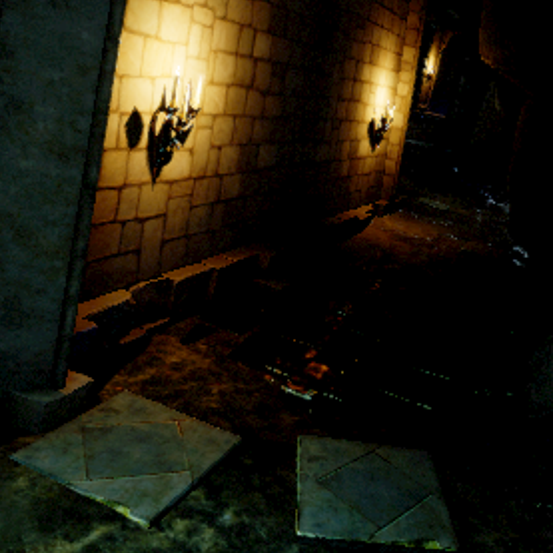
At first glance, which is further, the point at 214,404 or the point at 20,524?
the point at 214,404

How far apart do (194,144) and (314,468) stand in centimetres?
346

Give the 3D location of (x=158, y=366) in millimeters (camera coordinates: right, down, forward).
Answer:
(-986, 751, 6292)

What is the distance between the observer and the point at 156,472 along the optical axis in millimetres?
4814

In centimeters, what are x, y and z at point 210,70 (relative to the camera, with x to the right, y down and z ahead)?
(-65, -215, 664)

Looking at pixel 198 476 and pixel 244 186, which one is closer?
pixel 198 476

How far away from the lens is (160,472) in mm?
4821

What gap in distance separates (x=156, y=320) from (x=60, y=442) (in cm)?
210

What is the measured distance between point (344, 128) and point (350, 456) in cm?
636

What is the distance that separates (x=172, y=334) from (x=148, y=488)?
8.07 ft

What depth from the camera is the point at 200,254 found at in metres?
7.50

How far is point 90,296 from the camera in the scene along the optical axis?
6.11 m

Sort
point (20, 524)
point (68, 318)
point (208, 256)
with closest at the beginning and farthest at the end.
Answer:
point (20, 524) → point (68, 318) → point (208, 256)

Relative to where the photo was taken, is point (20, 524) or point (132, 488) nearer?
point (20, 524)

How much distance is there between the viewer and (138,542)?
4251 mm

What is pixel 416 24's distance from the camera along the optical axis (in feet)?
39.1

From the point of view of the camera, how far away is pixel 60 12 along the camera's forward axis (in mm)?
4429

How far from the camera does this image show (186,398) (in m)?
5.86

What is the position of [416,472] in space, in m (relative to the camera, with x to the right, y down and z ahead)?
(1.14, 1.51, 5.19)

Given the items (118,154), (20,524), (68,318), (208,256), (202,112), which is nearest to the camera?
(20,524)

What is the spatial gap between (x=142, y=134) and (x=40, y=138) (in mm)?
1485

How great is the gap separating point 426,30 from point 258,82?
27341 millimetres

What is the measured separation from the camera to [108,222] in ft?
19.7
